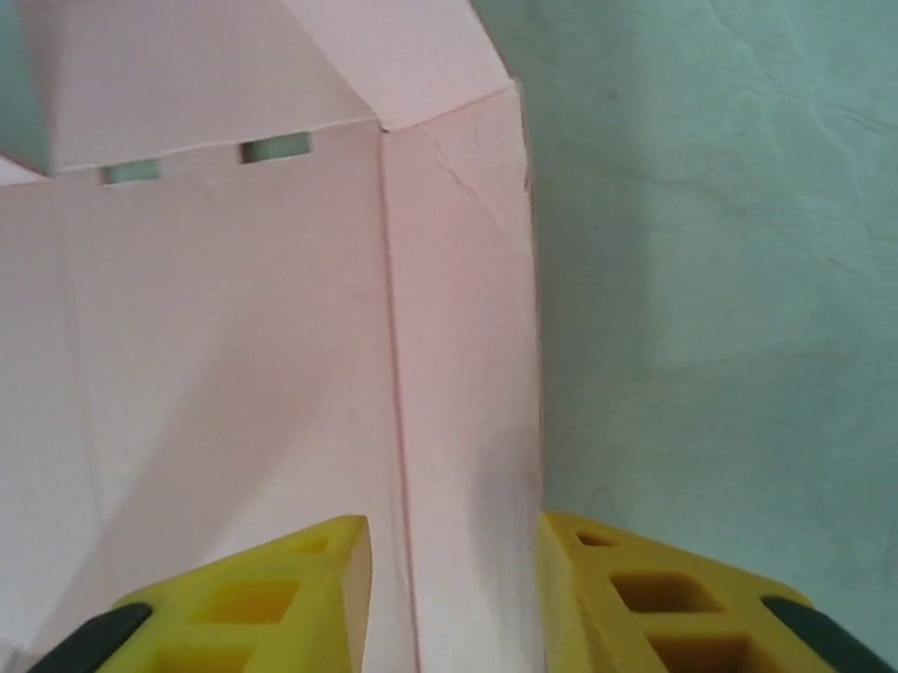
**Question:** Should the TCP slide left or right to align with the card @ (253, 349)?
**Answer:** left

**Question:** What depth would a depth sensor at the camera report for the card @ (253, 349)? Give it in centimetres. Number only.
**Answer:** 14.2

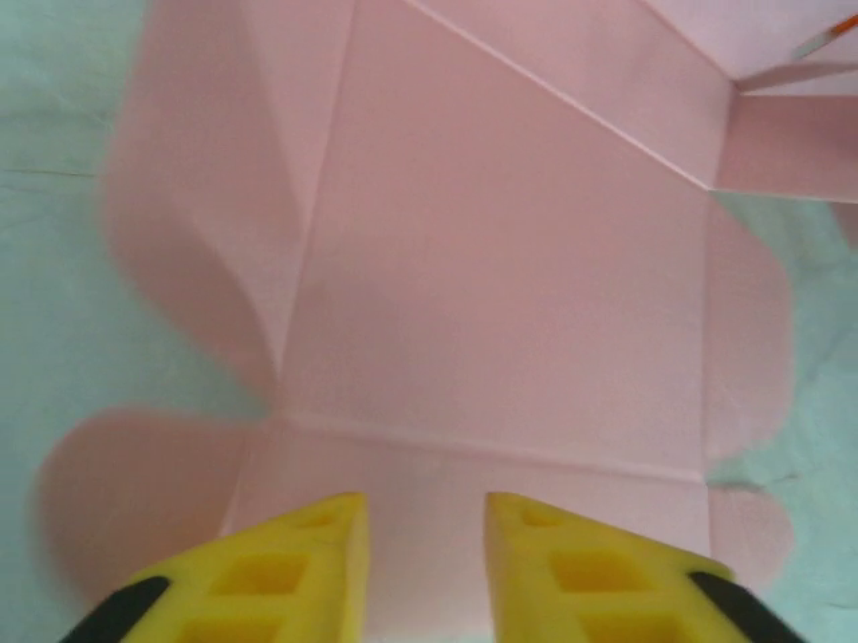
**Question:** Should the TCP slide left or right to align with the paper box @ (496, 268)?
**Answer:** right

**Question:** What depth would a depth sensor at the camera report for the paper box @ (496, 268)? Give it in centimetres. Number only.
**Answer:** 15.0

